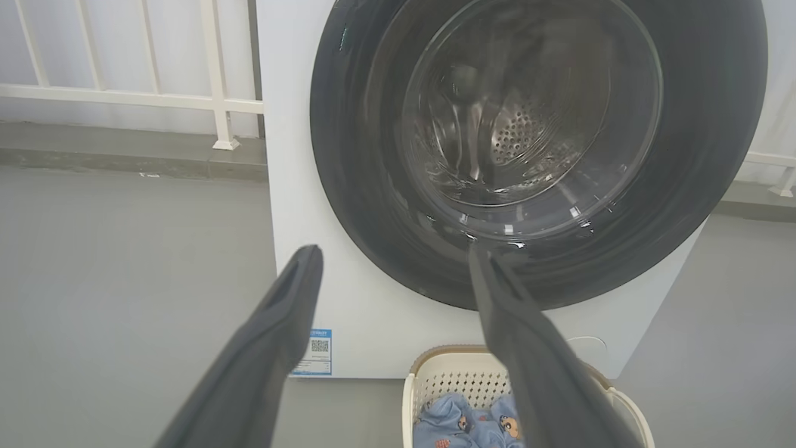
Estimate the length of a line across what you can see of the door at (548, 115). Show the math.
True size ≈ 47.4 cm
Opposite edges: (310, 115), (759, 115)
Size in pixels = 759 - 310 = 449 px
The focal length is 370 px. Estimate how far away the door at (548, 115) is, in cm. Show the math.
Depth = focal length · true size / size in pixels = 370 · 47.4 / 449 = 39.1 cm
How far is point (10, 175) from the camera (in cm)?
115.9
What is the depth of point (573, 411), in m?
0.060
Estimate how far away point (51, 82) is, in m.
1.172
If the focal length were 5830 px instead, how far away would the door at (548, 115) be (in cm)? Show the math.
Depth = focal length · true size / size in pixels = 5830 · 47.4 / 449 = 615.5 cm
